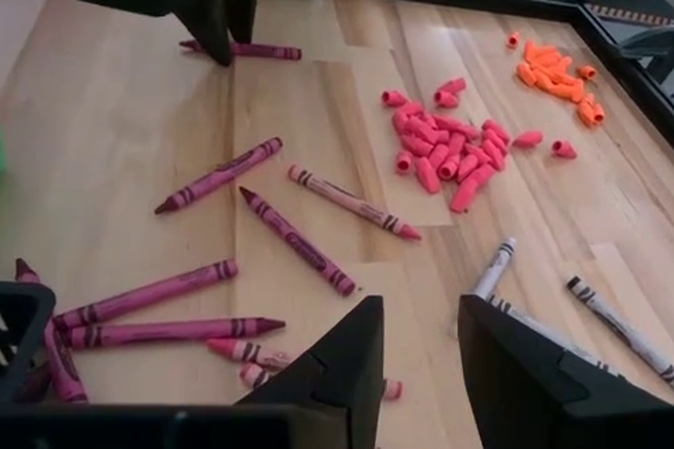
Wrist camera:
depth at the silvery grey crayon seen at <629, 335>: 10.2 in
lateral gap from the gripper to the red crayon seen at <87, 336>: left 5.5 in
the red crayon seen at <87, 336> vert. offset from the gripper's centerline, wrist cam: down 2.1 in
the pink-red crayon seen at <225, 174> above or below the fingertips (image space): above
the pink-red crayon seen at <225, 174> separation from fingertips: 7.7 in
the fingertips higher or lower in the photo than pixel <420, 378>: higher
